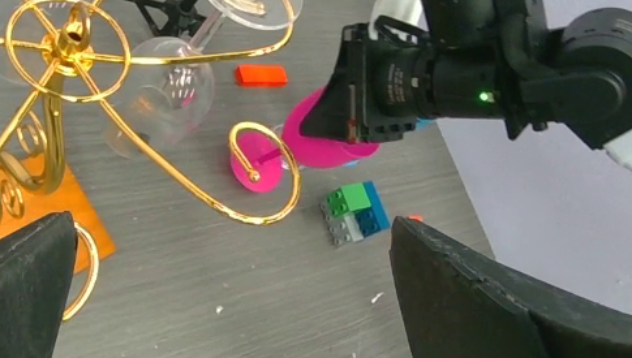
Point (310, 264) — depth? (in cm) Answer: 69.8 centimetres
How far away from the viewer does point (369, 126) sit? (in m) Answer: 0.474 metres
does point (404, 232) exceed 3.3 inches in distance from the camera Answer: yes
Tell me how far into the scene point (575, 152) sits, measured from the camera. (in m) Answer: 0.872 metres
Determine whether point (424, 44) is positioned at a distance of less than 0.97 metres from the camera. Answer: yes
